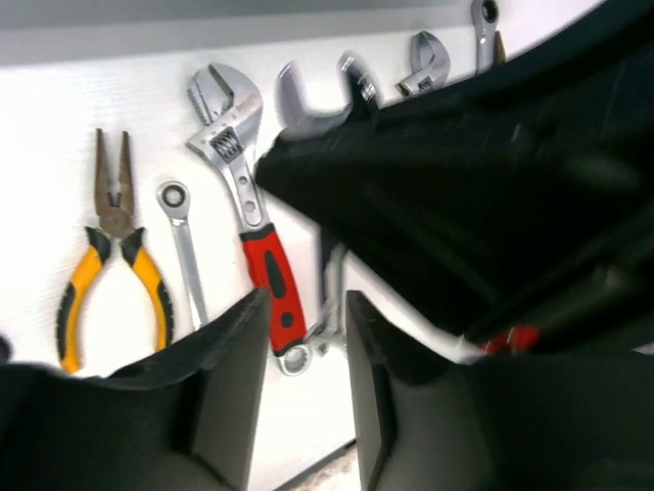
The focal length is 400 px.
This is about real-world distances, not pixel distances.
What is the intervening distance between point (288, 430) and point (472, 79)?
331mm

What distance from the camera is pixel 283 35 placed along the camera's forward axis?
1.038ft

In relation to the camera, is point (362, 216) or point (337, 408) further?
point (337, 408)

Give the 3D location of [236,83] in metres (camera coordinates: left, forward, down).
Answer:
(0.063, 0.289, -0.122)

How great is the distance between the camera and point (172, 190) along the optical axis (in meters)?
0.29

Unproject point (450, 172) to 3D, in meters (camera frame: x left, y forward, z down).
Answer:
(-0.029, 0.091, -0.018)

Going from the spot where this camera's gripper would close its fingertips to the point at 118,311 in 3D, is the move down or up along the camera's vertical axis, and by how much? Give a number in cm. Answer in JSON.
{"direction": "down", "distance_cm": 2.5}

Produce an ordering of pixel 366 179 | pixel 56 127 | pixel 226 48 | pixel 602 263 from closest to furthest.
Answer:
pixel 602 263 < pixel 366 179 < pixel 56 127 < pixel 226 48

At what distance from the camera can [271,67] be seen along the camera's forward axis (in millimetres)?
314

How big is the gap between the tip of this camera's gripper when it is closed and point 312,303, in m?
0.21

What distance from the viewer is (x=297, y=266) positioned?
0.34 metres

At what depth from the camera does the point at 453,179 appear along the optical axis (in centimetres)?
9.2

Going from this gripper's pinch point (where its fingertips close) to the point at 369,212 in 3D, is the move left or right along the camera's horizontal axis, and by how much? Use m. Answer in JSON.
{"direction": "right", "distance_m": 0.018}

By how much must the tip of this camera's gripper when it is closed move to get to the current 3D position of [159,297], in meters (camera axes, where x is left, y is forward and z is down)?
(0.108, 0.129, 0.015)

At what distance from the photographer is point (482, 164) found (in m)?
0.09

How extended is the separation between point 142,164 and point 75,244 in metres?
0.07

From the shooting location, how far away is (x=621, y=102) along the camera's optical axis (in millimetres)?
75

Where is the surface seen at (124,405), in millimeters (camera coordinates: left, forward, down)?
(23, 47, 18)

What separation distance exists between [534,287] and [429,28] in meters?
0.38

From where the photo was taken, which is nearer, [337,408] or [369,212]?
[369,212]

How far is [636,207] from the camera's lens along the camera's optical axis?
0.08 meters

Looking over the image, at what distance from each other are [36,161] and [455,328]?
26.3 centimetres

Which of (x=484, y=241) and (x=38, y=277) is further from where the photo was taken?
(x=38, y=277)

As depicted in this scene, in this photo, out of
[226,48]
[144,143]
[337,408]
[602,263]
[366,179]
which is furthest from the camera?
[337,408]

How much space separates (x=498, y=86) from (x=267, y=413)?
318mm

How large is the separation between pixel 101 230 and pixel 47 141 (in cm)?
6.3

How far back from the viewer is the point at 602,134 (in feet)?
0.24
